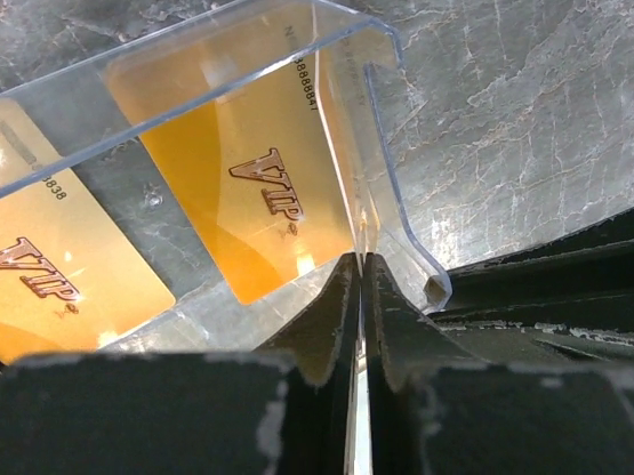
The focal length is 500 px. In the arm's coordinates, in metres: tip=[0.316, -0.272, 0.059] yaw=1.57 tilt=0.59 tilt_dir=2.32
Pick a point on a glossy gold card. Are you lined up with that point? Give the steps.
Glossy gold card: pixel (29, 270)
Where the gripper would land: (329, 224)
Offset right in the picture ≈ -0.091 m
Offset up in the picture ≈ -0.002 m
Picture right, in the arm's axes = (cos(yaw), sin(yaw)) = (cos(1.57), sin(1.57)) = (0.001, 1.000)
Picture up, in the arm's axes = (-sin(yaw), cos(yaw)) = (-1.000, 0.001)
Move = offset right × picture right + offset up × picture up = -0.091 × (0.001, 1.000) + (-0.002) × (-1.000, 0.001) = (0.002, -0.091) m
Target = tip + move = (0.316, -0.272) + (0.002, -0.091) = (0.318, -0.363) m
Length of the move = √(0.002² + (-0.091)²) = 0.091 m
Lined up (within 0.02 m)? 0.091 ≥ 0.02, so no
